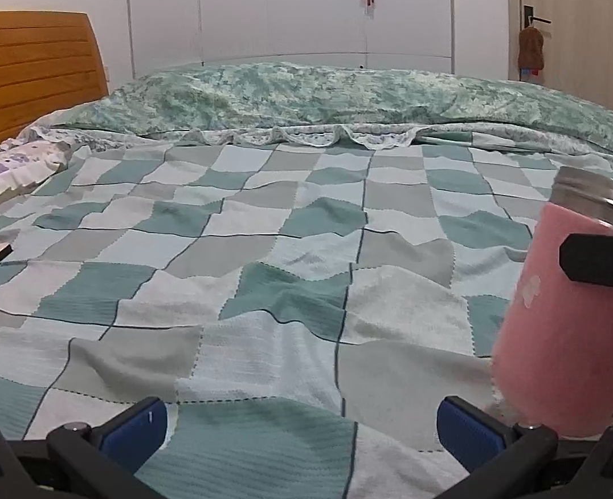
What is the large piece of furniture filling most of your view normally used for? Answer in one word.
Sleeping
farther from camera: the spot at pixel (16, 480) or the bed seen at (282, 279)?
the bed seen at (282, 279)
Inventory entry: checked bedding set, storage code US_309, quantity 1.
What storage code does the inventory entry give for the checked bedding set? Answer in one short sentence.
The storage code is US_309.
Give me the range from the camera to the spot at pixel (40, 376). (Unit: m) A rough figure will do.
0.25 m
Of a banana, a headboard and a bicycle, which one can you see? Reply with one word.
Headboard
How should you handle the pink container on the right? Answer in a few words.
Grip its sides firmly, keep upright.
